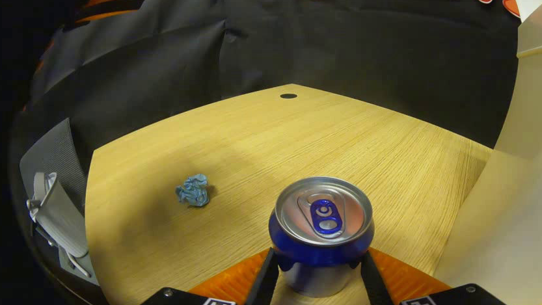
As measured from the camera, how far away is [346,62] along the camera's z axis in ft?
1.678

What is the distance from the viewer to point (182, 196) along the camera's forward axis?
0.227 m

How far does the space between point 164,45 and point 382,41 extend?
2.377 ft

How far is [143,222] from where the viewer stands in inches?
8.57

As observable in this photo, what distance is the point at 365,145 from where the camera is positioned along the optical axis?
1.063 ft

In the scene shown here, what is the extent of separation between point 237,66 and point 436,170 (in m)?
0.704

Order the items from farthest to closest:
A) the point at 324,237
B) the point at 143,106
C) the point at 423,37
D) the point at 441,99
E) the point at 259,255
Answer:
1. the point at 143,106
2. the point at 441,99
3. the point at 423,37
4. the point at 259,255
5. the point at 324,237

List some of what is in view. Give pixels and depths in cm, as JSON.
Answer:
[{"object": "pop can", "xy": [320, 229], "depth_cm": 9.5}, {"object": "crumpled blue paper", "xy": [192, 190], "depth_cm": 23.1}, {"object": "wooden desktop", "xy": [262, 139], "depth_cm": 36.4}]

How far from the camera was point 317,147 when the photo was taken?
0.330 metres

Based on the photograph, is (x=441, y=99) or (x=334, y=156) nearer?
(x=334, y=156)

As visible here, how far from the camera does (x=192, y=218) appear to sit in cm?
22.3

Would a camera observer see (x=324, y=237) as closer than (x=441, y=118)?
Yes

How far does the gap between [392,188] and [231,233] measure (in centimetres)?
20.5

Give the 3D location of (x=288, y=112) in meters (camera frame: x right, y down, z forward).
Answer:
(0.037, -0.101, 0.463)

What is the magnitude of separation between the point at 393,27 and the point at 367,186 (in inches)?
16.49

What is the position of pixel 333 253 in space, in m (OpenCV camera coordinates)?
(0.029, 0.057, 0.090)

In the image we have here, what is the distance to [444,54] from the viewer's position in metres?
0.276

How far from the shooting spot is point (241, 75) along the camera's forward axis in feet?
2.332
